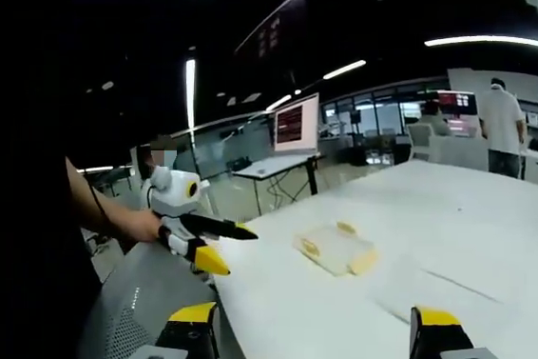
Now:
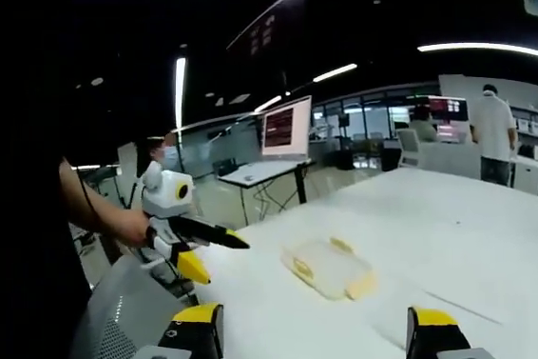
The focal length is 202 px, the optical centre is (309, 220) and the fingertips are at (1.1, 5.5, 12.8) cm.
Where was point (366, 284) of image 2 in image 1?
[369, 262]
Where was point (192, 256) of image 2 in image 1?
[210, 250]
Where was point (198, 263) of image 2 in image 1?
[217, 256]
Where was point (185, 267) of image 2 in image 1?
[204, 260]
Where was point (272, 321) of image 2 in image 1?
[281, 296]
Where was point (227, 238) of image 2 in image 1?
[237, 231]
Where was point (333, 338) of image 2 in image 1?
[336, 308]
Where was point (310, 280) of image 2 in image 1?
[317, 258]
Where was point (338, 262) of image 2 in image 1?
[345, 244]
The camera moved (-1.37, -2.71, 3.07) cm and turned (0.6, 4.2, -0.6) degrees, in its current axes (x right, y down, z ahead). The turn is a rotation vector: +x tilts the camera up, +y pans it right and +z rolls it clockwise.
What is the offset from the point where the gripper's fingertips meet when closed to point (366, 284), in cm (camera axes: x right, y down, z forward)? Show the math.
Same point in image 1: (369, 262)
Lens distortion: too large to triangulate
Depth ≈ 31.8 cm
Right of the camera ≈ 9.5 cm
Down from the camera ≈ 10.8 cm
From the fingertips = (right, down, depth) - fingertips = (9.5, 10.8, 31.8) - (1.1, 5.5, 12.8) = (8.4, 5.3, 19.0) cm
Between the fingers? no
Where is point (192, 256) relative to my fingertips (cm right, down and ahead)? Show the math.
Same point in image 1: (210, 250)
Lens distortion: too large to triangulate
Depth ≈ 21.9 cm
Right of the camera ≈ -14.7 cm
Down from the camera ≈ 4.5 cm
From the fingertips = (right, down, depth) - fingertips = (-14.7, 4.5, 21.9) - (1.1, 5.5, 12.8) = (-15.8, -1.0, 9.1) cm
Between the fingers? no
